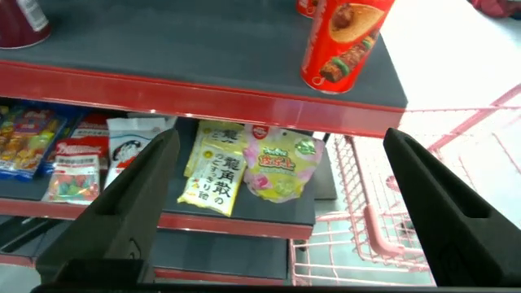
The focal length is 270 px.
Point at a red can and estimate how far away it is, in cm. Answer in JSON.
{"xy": [348, 20], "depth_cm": 23.6}
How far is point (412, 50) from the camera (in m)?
2.14
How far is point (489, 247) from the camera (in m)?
0.07
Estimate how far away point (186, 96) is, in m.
0.30
